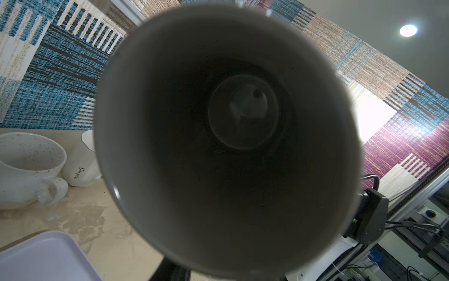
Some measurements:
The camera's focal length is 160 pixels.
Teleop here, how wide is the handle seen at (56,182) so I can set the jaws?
0.052m

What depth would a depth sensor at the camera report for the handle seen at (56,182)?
0.264m

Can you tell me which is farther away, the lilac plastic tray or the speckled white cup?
The speckled white cup

